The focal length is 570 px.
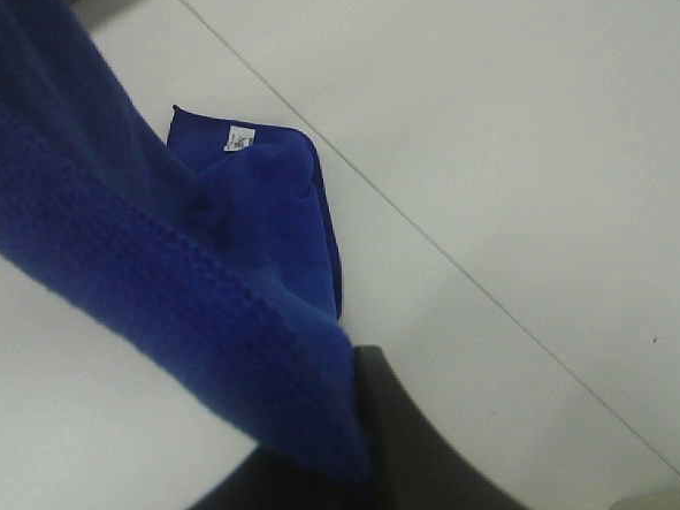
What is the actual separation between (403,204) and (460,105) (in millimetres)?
140

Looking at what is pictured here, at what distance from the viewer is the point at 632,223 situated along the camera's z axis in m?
0.606

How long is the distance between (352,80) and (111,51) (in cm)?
24.2

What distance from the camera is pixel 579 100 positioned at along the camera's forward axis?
2.130 ft

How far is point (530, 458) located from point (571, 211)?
0.826ft

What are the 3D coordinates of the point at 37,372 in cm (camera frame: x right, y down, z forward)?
(-23.9, 9.3, 46.4)

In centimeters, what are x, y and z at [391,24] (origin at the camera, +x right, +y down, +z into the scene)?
(5.8, -25.7, 64.0)

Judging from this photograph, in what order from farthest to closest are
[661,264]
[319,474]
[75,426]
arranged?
[661,264], [75,426], [319,474]

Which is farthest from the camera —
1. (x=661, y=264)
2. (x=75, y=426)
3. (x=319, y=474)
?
(x=661, y=264)

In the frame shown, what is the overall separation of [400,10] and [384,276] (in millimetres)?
318

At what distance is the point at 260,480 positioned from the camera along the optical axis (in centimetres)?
7.3

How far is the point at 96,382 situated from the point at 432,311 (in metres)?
0.293

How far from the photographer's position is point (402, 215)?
0.564 m

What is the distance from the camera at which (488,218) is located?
57.9 cm

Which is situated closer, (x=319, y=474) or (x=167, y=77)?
(x=319, y=474)

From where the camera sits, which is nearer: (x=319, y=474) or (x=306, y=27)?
(x=319, y=474)

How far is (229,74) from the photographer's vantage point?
0.584 metres

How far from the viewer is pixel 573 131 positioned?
633 millimetres

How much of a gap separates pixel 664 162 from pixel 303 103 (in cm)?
40.5

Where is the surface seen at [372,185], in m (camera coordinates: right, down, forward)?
(0.032, -0.069, 0.569)

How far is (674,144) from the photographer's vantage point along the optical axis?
65.1 centimetres

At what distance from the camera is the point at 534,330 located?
1.794 ft

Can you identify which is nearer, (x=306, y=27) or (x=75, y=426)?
(x=75, y=426)
